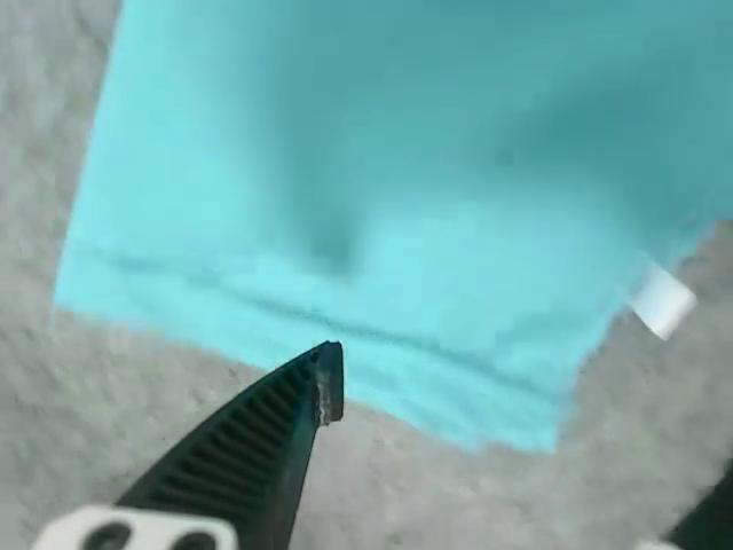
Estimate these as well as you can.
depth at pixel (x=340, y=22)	136 mm
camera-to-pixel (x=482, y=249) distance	161 mm
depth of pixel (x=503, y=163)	150 mm
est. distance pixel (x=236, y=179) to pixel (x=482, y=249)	78 mm
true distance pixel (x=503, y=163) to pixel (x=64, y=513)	221 mm
